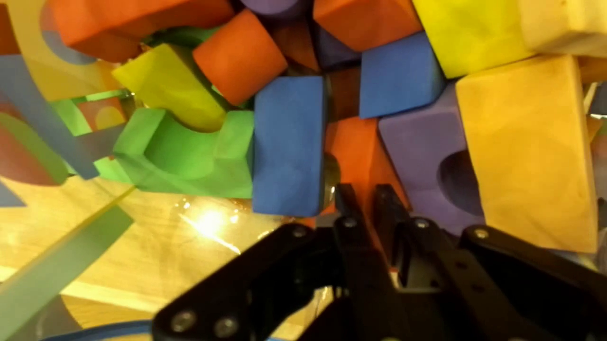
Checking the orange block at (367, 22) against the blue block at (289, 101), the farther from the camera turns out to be the blue block.
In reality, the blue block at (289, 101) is 35 millimeters wide.
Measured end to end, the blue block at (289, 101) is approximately 68 millimeters.
